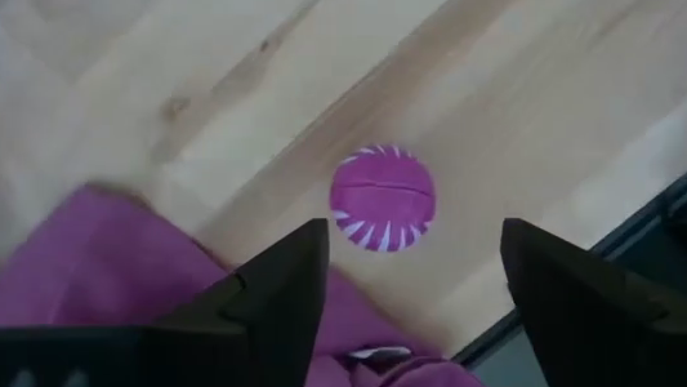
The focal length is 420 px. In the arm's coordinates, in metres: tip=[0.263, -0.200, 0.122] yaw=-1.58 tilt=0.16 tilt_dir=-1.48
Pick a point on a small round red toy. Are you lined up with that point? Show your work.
Small round red toy: pixel (382, 195)
Spot straight below the gripper: (362, 127)
Gap right in the picture ≈ 0.004 m
Gap up in the picture ≈ -0.024 m
Picture right, in the arm's axes = (cos(yaw), sin(yaw)) = (cos(-1.58), sin(-1.58)) = (-0.009, -1.000)
Picture up, in the arm's axes = (-sin(yaw), cos(yaw)) = (1.000, -0.009)
Move = gap right × picture right + gap up × picture up = 0.004 × (-0.009, -1.000) + (-0.024) × (1.000, -0.009) = (-0.024, -0.004) m
New position = tip + move = (0.263, -0.200) + (-0.024, -0.004) = (0.239, -0.204) m
Length of the move = √((-0.024)² + (-0.004)²) = 0.024 m
Lined up (within 0.02 m)? 0.024 ≥ 0.02, so no
